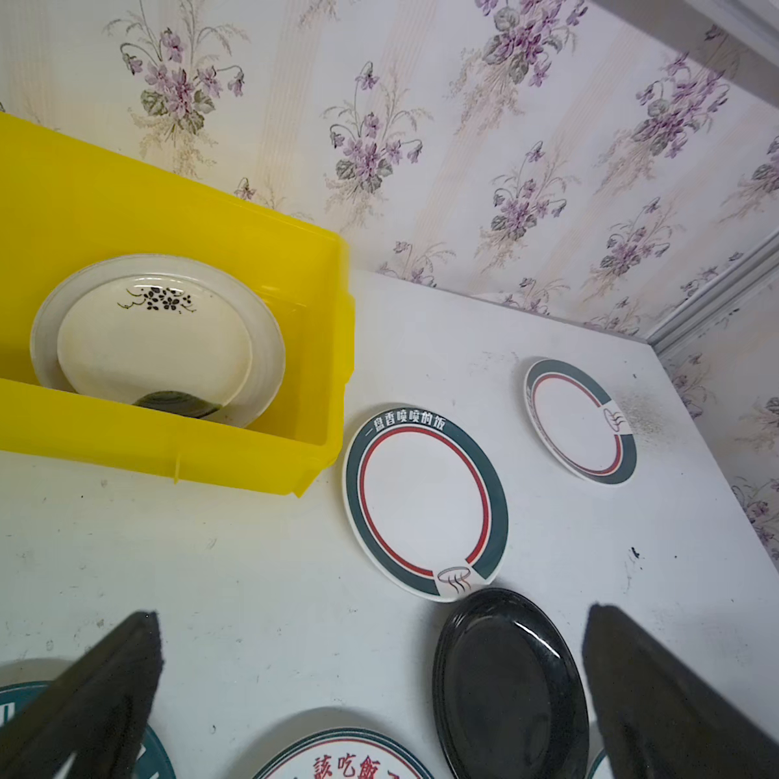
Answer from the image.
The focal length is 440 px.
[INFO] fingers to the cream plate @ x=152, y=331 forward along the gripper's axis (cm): 31.9
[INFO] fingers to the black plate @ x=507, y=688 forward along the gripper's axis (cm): 15.7
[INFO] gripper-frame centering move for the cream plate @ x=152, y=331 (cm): left: 19.9 and down: 5.1
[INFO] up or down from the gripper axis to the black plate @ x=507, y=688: down
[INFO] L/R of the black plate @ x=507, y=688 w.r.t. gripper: right
